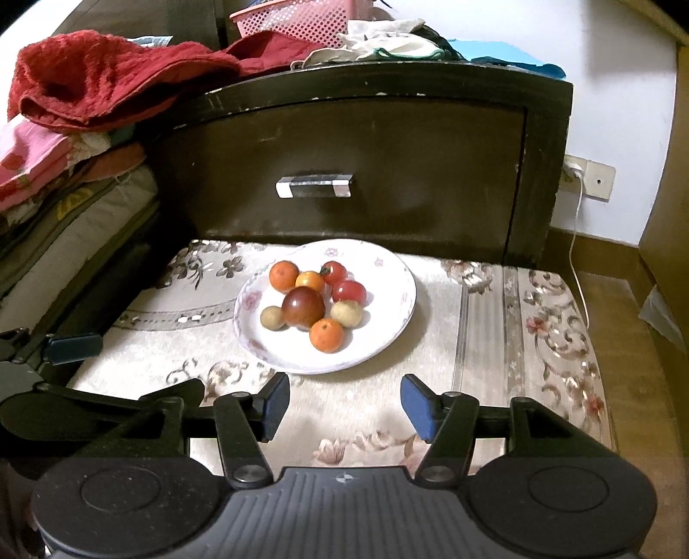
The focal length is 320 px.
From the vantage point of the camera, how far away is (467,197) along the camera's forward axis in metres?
0.313

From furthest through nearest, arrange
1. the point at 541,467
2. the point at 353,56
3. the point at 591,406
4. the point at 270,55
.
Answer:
the point at 270,55, the point at 353,56, the point at 591,406, the point at 541,467

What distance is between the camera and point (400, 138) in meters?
0.289

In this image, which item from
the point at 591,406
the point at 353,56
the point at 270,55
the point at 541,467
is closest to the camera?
the point at 541,467

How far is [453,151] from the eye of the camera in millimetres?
283

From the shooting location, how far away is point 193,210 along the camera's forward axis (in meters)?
0.436

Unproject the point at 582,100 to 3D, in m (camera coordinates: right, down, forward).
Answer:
(0.506, -0.435, 0.435)

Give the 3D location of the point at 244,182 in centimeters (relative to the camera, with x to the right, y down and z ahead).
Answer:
(-13.3, -15.7, 38.0)

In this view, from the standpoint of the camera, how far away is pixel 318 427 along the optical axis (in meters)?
0.245

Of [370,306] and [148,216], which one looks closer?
[370,306]

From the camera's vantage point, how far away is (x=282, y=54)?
1.263 feet

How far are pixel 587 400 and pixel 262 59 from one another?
0.569 meters

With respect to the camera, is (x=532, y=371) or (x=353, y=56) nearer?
(x=532, y=371)

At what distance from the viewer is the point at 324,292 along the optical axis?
0.341 metres

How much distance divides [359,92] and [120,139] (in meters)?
0.343

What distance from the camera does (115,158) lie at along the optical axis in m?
0.335

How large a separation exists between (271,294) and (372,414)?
0.177 m

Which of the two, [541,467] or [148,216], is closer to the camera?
[541,467]

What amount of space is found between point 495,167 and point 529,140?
0.159 ft

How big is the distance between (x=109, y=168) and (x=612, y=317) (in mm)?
1059

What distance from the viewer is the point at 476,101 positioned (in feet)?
0.780

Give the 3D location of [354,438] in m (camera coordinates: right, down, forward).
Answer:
(0.006, 0.106, 0.234)

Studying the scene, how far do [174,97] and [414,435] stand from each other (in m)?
0.454
